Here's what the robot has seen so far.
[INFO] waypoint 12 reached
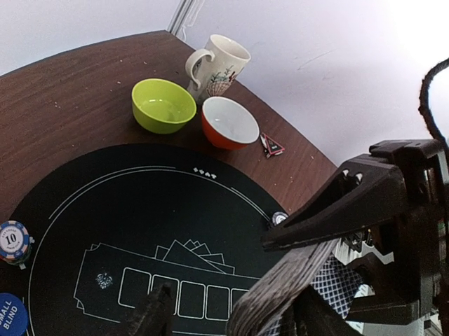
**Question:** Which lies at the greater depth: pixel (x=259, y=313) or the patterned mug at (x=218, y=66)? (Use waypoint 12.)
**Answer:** Looks like the patterned mug at (x=218, y=66).

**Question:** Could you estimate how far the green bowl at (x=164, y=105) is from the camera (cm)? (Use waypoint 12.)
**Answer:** Depth: 40.5 cm.

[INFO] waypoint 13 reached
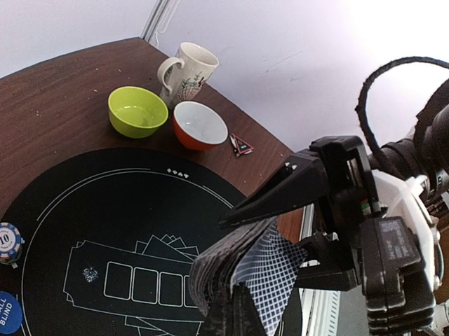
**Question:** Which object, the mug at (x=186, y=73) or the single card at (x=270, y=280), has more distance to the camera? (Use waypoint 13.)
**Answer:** The more distant is the mug.

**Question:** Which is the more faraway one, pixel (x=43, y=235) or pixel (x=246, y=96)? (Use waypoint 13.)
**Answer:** Pixel (x=246, y=96) is more distant.

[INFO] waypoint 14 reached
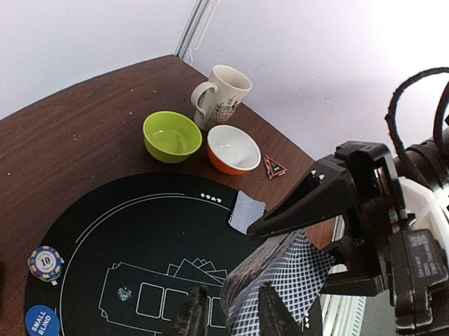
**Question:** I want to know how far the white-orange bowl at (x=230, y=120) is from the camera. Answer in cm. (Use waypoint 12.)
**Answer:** I'd say 45.4 cm.

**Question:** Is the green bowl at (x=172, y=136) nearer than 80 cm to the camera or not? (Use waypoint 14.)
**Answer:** yes

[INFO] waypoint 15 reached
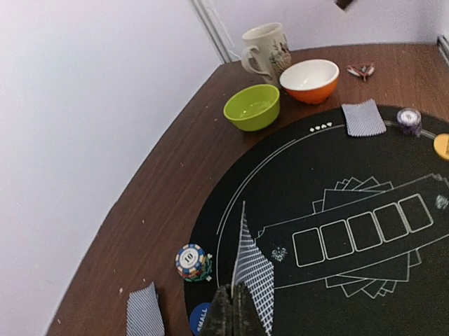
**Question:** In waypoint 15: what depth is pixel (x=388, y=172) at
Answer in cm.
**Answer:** The camera is 27.3 cm from pixel (x=388, y=172).

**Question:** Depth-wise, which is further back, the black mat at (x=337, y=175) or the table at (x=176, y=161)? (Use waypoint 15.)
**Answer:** My answer is the table.

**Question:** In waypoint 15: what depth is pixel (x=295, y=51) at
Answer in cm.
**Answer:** 61.8 cm.

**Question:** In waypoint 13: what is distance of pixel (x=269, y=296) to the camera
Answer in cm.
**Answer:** Somewhere near 11.7 cm.

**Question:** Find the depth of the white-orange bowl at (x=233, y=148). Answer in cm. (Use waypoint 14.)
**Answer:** Estimated at 50.5 cm.

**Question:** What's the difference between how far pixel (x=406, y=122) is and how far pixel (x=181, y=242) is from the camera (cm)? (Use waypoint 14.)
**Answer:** I'd say 18.9 cm.

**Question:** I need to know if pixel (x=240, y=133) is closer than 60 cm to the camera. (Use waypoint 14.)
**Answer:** yes

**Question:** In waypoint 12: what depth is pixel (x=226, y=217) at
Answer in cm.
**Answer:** Somewhere near 35.9 cm.

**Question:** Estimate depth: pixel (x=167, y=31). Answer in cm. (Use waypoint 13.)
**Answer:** Depth: 67.0 cm.

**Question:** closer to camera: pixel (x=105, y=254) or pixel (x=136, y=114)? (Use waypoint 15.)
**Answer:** Pixel (x=105, y=254) sits closer.

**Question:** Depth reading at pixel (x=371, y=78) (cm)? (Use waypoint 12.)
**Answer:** About 52.9 cm.

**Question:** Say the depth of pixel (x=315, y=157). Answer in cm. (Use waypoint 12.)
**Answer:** 62.4 cm or so.

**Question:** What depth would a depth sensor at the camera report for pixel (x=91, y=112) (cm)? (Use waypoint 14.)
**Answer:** Around 41.9 cm.

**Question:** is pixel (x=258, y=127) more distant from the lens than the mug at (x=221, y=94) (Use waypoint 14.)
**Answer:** yes

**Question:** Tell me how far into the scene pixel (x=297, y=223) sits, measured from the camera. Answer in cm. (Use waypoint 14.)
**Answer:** Somewhere near 13.5 cm.

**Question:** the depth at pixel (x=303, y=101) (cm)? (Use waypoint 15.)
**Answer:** Roughly 42.1 cm.

